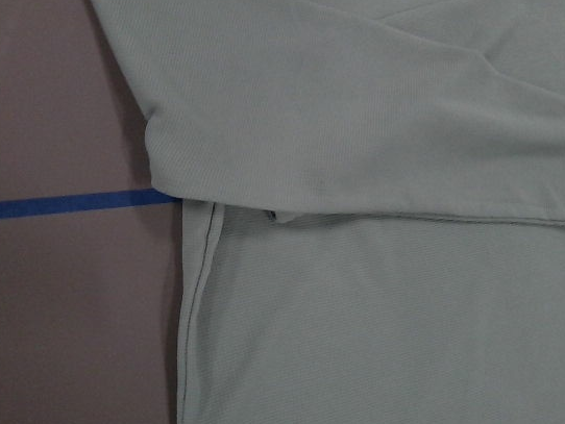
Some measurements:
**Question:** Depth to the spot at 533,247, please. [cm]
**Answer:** Roughly 38.3 centimetres.

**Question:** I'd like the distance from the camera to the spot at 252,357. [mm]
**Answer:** Depth: 293 millimetres.

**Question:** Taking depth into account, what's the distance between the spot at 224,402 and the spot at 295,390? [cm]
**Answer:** Roughly 4.3 centimetres.

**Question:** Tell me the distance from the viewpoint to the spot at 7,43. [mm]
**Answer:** 288 millimetres.

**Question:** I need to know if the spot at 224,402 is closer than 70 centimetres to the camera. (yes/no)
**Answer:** Yes

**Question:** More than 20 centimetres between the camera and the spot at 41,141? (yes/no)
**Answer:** Yes

